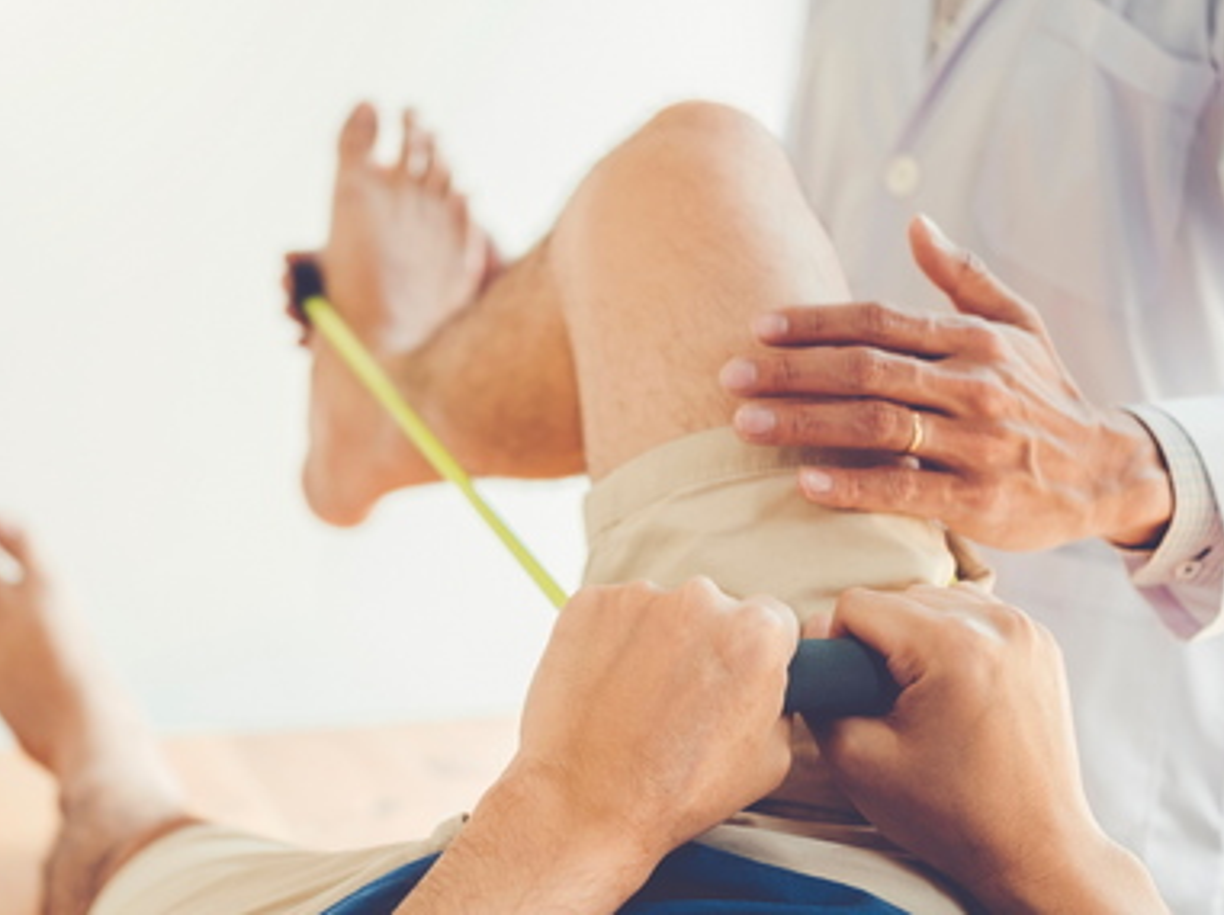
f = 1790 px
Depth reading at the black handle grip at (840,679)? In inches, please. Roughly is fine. 32
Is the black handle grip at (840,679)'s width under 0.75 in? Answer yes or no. no
